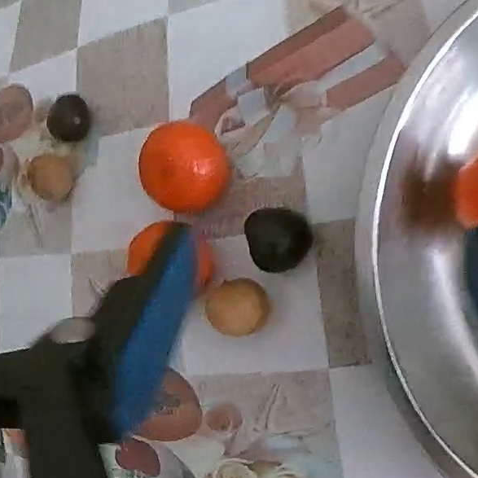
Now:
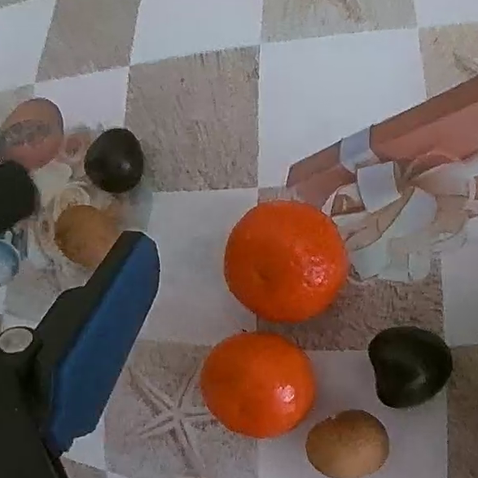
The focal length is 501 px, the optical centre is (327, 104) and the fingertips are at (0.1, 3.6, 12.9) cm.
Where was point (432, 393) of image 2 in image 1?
[299, 259]
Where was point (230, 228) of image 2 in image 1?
[140, 147]
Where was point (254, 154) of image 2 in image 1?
[166, 97]
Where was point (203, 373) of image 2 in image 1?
[128, 260]
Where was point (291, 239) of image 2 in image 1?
[182, 148]
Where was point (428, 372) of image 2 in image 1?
[291, 240]
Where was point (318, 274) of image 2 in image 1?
[203, 171]
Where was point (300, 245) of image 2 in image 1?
[188, 152]
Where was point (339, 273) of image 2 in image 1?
[222, 171]
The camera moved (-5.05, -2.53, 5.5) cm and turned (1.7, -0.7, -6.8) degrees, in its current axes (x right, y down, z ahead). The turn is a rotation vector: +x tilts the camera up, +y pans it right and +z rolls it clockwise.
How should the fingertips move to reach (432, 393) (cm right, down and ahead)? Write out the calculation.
Match in image 1: (299, 259)
Lens distortion: too large to triangulate
Estimated depth ≈ 13.4 cm
Right of the camera ≈ 3.3 cm
Down from the camera ≈ 9.0 cm
Offset = (right, down, depth) - fingertips = (3.3, 9.0, 13.4) - (0.1, 3.6, 12.9) = (3.2, 5.4, 0.5) cm
Is that point where the fingertips would close? no
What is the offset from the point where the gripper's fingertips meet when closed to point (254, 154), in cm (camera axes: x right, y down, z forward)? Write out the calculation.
Match in image 1: (166, 97)
Lens distortion: too large to triangulate
Estimated depth ≈ 19.5 cm
Right of the camera = (x - centre x) * depth / focal length = (254 - 327) * 19.5 / 501 = -2.8 cm
Down from the camera = (y - centre y) * depth / focal length = (154 - 104) * 19.5 / 501 = 1.9 cm
Offset = (right, down, depth) - fingertips = (-2.8, 1.9, 19.5) - (0.1, 3.6, 12.9) = (-2.9, -1.7, 6.6) cm
Is that point where the fingertips would close? no
